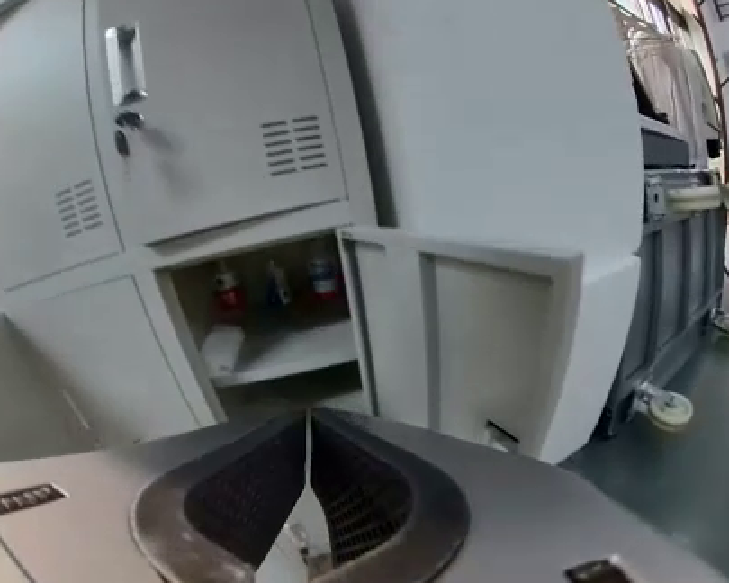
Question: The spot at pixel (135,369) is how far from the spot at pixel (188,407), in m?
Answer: 0.097 meters

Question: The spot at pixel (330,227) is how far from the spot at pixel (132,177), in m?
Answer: 0.241 meters

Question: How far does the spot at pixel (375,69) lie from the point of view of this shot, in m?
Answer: 0.259 meters

